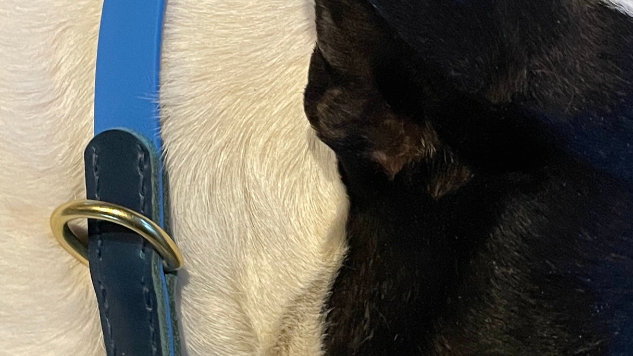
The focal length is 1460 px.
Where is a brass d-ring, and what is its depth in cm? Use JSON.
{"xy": [118, 219], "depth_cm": 33.4}
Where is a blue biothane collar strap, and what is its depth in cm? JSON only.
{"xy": [144, 161], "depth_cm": 34.2}
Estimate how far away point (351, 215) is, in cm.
34.7
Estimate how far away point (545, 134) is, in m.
0.327
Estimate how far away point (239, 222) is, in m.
0.356
